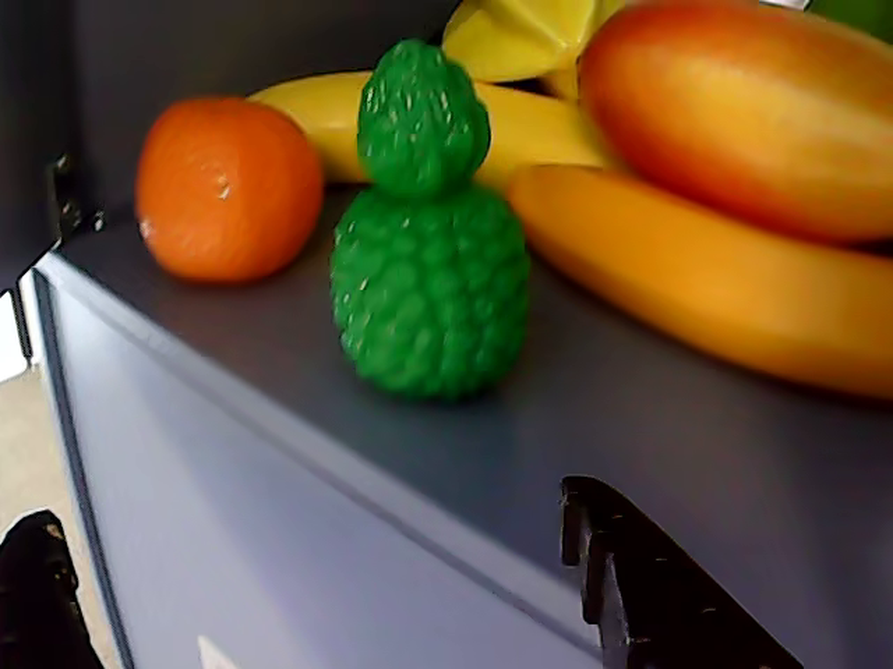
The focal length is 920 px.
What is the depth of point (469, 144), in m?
0.165
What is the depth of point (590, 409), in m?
0.190
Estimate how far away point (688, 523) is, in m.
0.161
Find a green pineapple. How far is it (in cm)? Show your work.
Location: (427, 251)
Edges: (429, 45), (429, 397)
Size in pixels = 397 - 45 = 352 px
Real size ≈ 6.9 cm
Distance from the camera = focal length * real size / size in pixels = 920 * 6.9 / 352 = 18.0 cm
